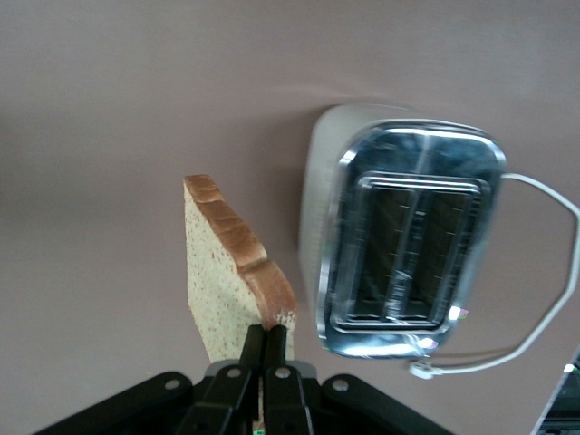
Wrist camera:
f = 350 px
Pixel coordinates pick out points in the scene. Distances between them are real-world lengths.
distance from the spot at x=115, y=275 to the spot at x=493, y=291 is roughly 59.3 centimeters
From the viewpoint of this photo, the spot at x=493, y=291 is 57.5 centimeters away.
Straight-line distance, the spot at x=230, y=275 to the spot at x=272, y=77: 31.7 centimeters.
